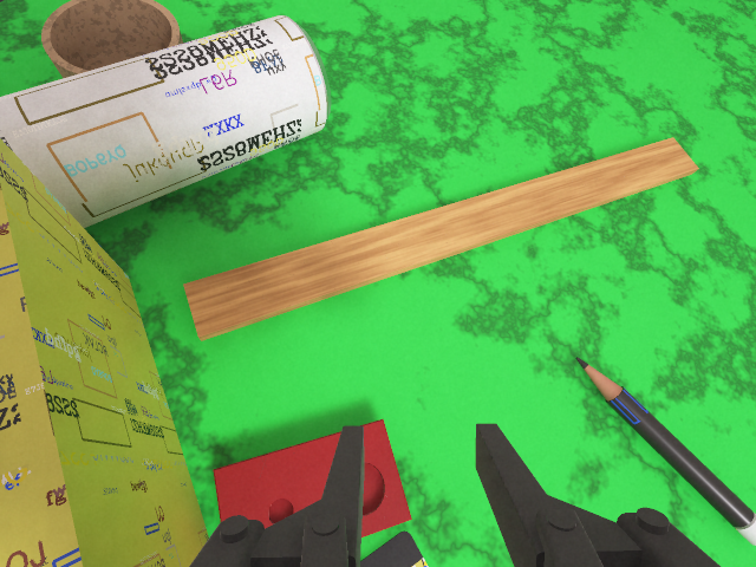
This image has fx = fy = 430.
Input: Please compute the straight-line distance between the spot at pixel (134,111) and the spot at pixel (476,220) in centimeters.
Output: 15.6
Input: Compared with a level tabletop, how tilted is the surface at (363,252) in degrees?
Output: 0
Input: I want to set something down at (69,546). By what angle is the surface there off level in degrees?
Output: 0
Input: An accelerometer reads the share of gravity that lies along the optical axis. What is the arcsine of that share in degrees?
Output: 65
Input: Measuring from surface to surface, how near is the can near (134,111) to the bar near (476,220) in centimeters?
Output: 3.9
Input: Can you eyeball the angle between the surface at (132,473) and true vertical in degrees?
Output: 0
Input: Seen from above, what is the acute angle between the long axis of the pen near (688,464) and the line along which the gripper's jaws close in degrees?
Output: 48
